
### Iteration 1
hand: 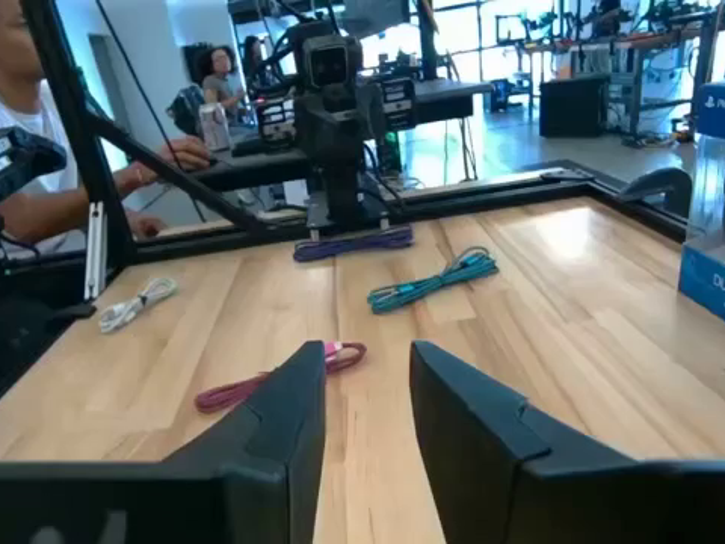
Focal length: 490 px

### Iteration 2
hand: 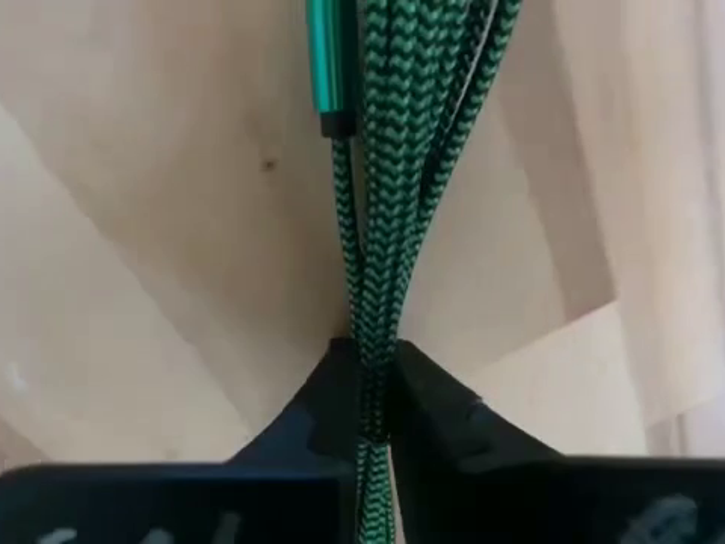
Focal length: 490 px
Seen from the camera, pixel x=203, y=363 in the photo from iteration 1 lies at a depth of 472 mm.
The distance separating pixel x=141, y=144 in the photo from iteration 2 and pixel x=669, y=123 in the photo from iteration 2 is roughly 109 mm.
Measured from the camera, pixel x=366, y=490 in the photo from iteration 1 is 311 mm away.
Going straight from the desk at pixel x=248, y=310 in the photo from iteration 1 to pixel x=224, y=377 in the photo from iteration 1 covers 130 mm.
